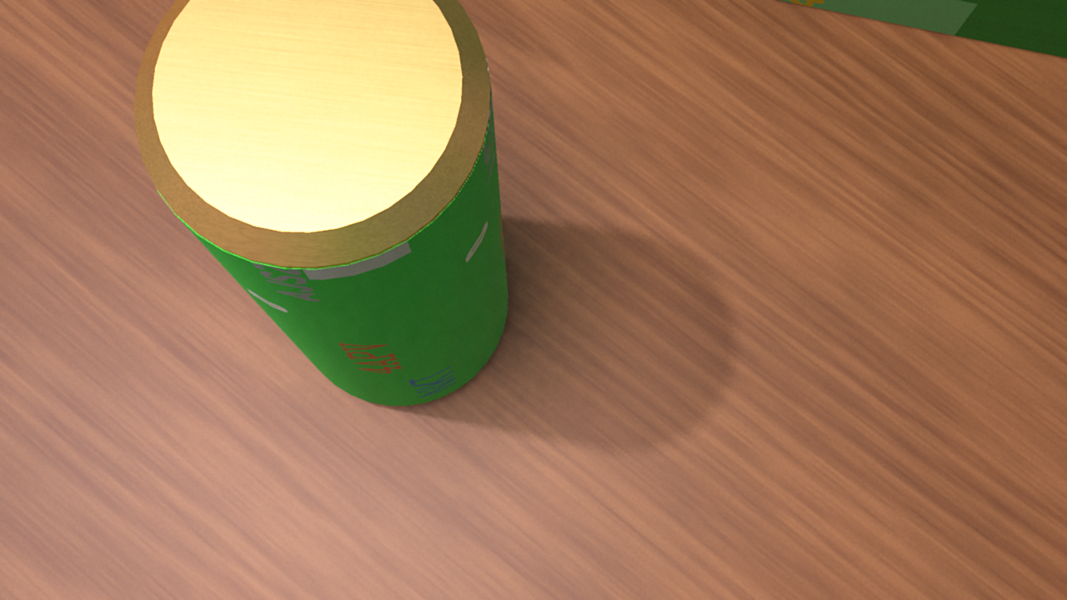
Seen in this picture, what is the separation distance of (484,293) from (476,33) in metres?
0.072

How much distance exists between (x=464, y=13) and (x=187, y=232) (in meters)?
0.152

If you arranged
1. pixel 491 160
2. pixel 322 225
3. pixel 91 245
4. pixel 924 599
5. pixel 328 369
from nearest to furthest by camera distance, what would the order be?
pixel 322 225
pixel 491 160
pixel 328 369
pixel 924 599
pixel 91 245

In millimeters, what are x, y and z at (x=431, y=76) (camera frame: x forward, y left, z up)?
(174, 15, 33)

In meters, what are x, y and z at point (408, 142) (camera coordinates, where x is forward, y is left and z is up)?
(0.172, 0.018, 0.023)

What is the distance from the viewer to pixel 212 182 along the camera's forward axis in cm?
17.0

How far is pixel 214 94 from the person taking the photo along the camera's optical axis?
0.570 feet

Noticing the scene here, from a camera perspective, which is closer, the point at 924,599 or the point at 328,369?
the point at 328,369

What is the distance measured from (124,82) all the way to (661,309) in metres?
0.154

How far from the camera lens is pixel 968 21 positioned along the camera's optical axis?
1.028 ft

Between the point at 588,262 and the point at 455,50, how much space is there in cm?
13.7

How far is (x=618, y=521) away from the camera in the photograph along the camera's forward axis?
11.45 inches

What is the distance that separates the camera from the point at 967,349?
301mm

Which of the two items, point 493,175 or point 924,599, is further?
point 924,599

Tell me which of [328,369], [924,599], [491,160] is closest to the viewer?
[491,160]

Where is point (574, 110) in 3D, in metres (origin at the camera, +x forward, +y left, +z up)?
(0.317, -0.011, 0.050)

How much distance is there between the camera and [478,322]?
0.827 ft

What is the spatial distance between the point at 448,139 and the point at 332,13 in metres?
0.027

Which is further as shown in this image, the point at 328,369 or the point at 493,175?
the point at 328,369

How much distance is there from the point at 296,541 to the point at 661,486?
9.0 centimetres

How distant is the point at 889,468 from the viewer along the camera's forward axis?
294 millimetres

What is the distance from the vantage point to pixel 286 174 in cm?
17.1

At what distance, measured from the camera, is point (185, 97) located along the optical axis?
174 mm
